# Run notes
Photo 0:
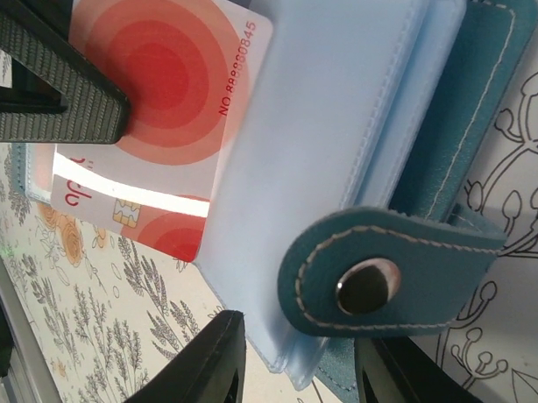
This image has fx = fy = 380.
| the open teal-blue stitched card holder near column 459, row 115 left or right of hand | Right. |
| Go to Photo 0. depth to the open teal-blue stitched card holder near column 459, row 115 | 7.5 centimetres. |
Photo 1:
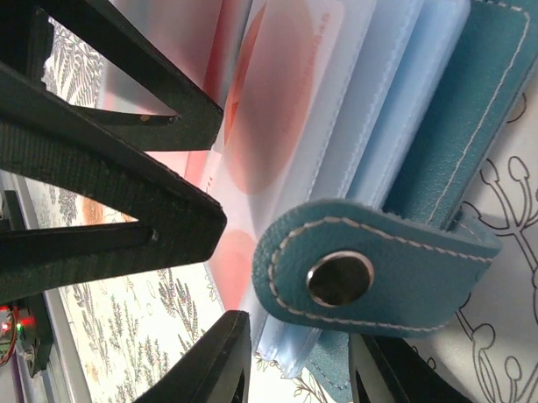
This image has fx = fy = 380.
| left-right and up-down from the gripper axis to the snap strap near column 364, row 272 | 0.9 centimetres right; 3.4 centimetres up. |
